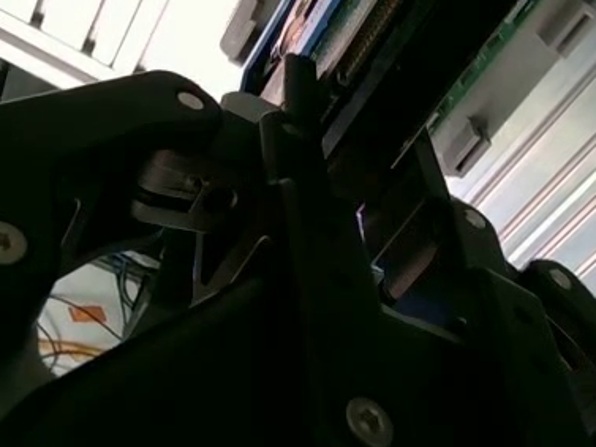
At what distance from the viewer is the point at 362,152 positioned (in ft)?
0.448

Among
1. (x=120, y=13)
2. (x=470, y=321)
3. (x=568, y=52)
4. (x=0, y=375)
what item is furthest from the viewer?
(x=120, y=13)

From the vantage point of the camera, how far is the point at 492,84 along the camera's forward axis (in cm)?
43.1

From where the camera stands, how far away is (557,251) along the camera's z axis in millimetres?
524

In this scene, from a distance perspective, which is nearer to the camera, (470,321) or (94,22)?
(470,321)

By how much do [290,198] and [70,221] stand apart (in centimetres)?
3.4

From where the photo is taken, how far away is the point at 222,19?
0.427 m

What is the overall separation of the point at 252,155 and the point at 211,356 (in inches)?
1.93

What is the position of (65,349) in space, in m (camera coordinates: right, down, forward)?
(-0.601, 0.325, 1.648)

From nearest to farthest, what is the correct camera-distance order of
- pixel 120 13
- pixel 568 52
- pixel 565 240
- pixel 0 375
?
pixel 0 375 < pixel 568 52 < pixel 120 13 < pixel 565 240

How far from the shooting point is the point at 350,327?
0.263 feet

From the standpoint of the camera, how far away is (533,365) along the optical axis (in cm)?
8.7

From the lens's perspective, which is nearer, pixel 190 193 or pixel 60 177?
pixel 60 177

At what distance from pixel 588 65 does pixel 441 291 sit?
1.253 ft

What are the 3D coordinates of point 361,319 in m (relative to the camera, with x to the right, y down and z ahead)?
(0.008, 0.012, 0.082)

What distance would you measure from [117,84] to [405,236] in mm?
65

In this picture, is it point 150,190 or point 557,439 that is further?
point 150,190

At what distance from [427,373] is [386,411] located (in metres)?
0.017

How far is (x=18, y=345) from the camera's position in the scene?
0.073m

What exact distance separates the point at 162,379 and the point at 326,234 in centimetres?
3.3

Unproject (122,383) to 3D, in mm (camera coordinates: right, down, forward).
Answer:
(-19, 17, 69)

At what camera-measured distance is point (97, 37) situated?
0.443 m

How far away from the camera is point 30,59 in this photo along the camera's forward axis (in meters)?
0.453
